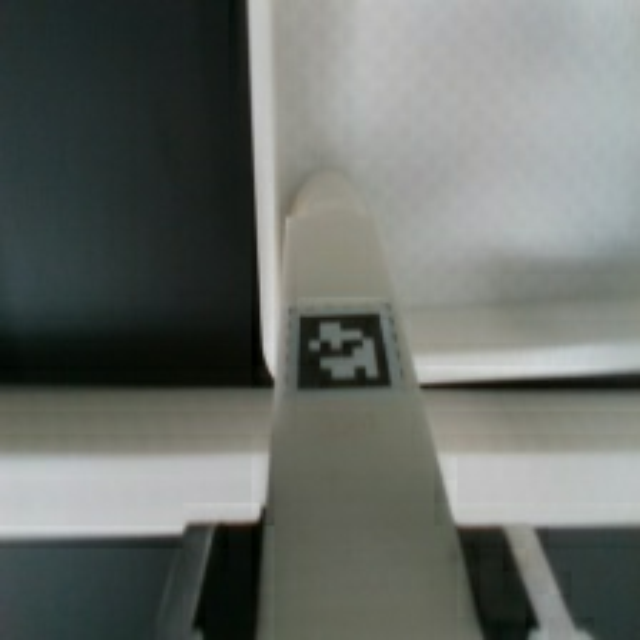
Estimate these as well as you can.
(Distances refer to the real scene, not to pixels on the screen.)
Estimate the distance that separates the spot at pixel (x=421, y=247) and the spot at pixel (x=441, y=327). 2.2 centimeters
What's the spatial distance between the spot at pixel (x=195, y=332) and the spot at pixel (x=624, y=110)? 18.6 centimeters
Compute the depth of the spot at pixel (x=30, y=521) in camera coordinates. 17.7 centimeters
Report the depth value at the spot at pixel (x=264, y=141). 17.1 centimeters
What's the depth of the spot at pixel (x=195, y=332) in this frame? 19.8 centimeters
